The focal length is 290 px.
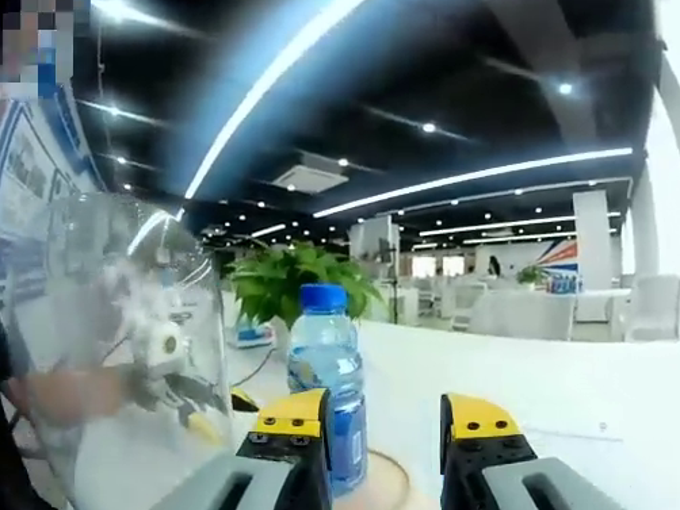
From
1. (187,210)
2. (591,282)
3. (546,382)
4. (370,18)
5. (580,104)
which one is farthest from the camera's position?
(187,210)

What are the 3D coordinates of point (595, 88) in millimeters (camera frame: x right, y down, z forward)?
(2498, -1765, 1651)

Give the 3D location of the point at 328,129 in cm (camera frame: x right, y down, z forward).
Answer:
(-18.2, -154.0, 329.0)

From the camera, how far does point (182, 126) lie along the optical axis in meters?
3.044

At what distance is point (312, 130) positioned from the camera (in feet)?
10.919

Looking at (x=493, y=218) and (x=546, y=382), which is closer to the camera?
(x=546, y=382)

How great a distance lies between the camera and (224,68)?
2193 mm

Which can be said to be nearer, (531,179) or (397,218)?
(531,179)

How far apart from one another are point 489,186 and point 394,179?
163.0cm

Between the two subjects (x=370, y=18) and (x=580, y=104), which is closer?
(x=370, y=18)

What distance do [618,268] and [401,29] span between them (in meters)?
5.364

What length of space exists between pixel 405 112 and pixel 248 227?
12.520 ft

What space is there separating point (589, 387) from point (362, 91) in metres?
2.999

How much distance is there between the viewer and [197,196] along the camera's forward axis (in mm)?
5182

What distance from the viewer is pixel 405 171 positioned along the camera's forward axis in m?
4.056

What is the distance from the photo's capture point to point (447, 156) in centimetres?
354.3

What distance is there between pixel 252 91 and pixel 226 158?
191.5cm

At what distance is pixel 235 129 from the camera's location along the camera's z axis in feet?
9.538

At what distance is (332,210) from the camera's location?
17.090 feet

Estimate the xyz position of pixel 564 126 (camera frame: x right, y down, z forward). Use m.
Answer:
(2.596, -1.586, 2.383)

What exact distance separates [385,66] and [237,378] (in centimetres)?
269.9

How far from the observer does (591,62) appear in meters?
1.392

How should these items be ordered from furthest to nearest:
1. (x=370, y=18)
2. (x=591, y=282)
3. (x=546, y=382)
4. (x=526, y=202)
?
(x=526, y=202), (x=591, y=282), (x=370, y=18), (x=546, y=382)
